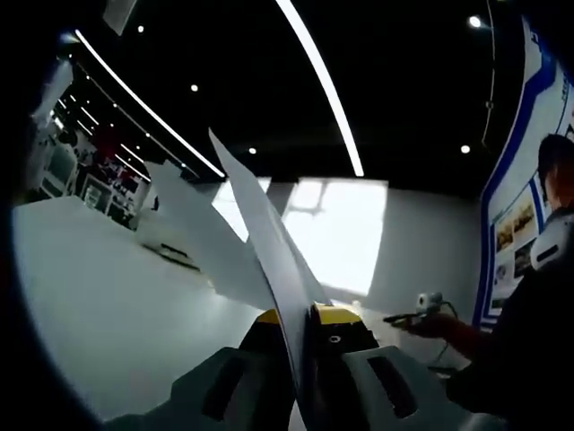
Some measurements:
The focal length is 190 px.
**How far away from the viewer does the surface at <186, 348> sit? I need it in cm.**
14 cm

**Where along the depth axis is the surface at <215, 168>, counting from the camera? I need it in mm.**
4074 mm

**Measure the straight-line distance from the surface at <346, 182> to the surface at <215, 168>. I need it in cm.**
302 cm

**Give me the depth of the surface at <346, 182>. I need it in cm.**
314 cm

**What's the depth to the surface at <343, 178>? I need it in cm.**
321 cm

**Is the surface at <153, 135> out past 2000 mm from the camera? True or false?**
true

